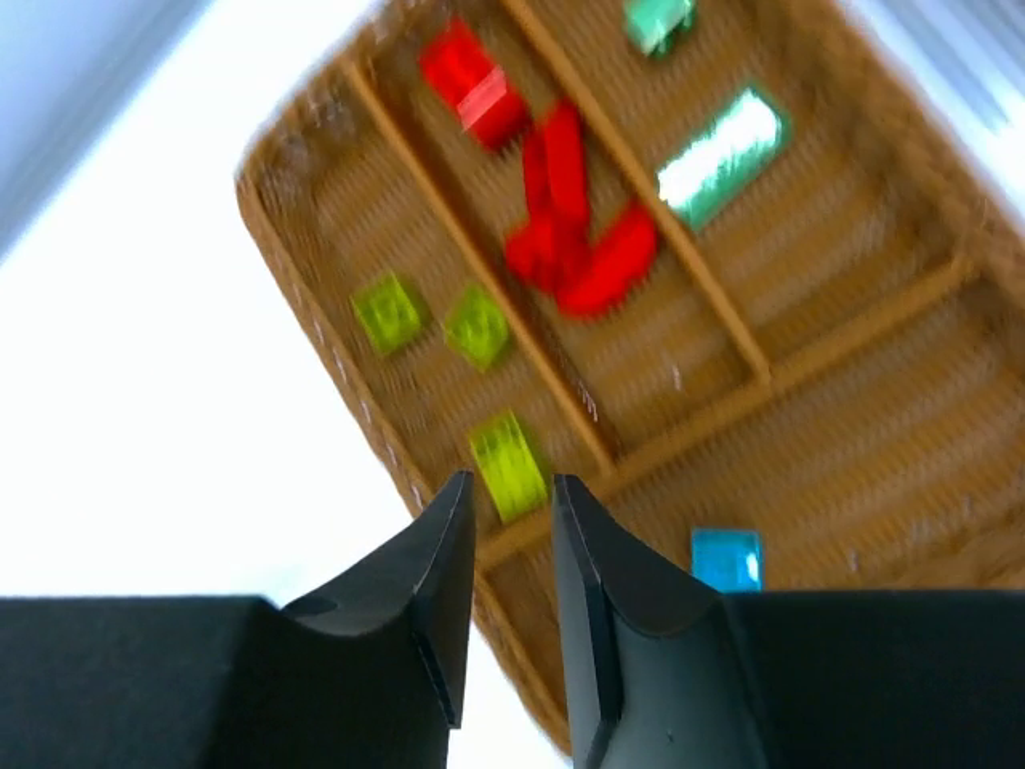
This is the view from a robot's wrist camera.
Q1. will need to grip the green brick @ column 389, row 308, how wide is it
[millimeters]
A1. Probably around 36 mm.

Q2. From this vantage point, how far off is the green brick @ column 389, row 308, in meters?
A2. Its depth is about 0.367 m.

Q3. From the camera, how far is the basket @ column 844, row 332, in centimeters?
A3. Roughly 26.1 cm from the viewpoint.

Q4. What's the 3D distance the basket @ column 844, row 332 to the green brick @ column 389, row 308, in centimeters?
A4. About 23.8 cm apart.

